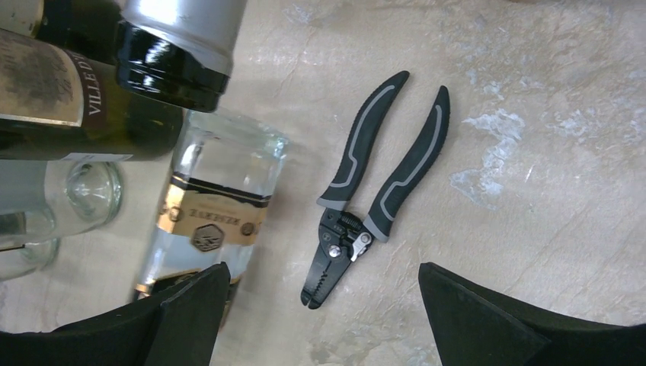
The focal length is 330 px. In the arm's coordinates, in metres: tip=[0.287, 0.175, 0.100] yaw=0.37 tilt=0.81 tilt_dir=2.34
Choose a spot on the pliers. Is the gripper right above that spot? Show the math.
Pliers: at (348, 234)
Spot straight below the gripper: (370, 239)
Offset right in the picture ~ -0.015 m
Offset up in the picture ~ 0.003 m
Picture right, in the arm's axes = (cos(yaw), sin(yaw)) = (cos(0.37), sin(0.37)) = (0.932, 0.362)
Picture up, in the arm's axes = (-sin(yaw), cos(yaw)) = (-0.362, 0.932)
Move = offset right * picture right + offset up * picture up = -0.015 * (0.932, 0.362) + 0.003 * (-0.362, 0.932) = (-0.015, -0.003) m
Target = tip + move = (0.287, 0.175) + (-0.015, -0.003) = (0.272, 0.172) m
Length of the move = sqrt((-0.015)**2 + (-0.003)**2) = 0.015 m
Lined up (within 0.02 m)? 0.015 < 0.02, so yes
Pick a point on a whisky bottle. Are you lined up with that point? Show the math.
Whisky bottle: at (72, 118)
Spot straight below the gripper: (370, 239)
Offset right in the picture ~ -0.163 m
Offset up in the picture ~ 0.078 m
Picture right, in the arm's axes = (cos(yaw), sin(yaw)) = (cos(0.37), sin(0.37)) = (0.932, 0.362)
Picture up, in the arm's axes = (-sin(yaw), cos(yaw)) = (-0.362, 0.932)
Move = offset right * picture right + offset up * picture up = -0.163 * (0.932, 0.362) + 0.078 * (-0.362, 0.932) = (-0.180, 0.014) m
Target = tip + move = (0.287, 0.175) + (-0.180, 0.014) = (0.107, 0.189) m
Length of the move = sqrt((-0.180)**2 + 0.014**2) = 0.181 m
Lined up (within 0.02 m)? 0.181 >= 0.02, so no
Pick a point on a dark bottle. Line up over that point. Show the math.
Dark bottle: at (70, 23)
Spot straight below the gripper: (370, 239)
Offset right in the picture ~ -0.229 m
Offset up in the picture ~ 0.167 m
Picture right, in the arm's axes = (cos(yaw), sin(yaw)) = (cos(0.37), sin(0.37)) = (0.932, 0.362)
Picture up, in the arm's axes = (-sin(yaw), cos(yaw)) = (-0.362, 0.932)
Move = offset right * picture right + offset up * picture up = -0.229 * (0.932, 0.362) + 0.167 * (-0.362, 0.932) = (-0.274, 0.073) m
Target = tip + move = (0.287, 0.175) + (-0.274, 0.073) = (0.013, 0.248) m
Length of the move = sqrt((-0.274)**2 + 0.073**2) = 0.284 m
Lined up to begin with (within 0.02 m)? 0.284 >= 0.02, so no
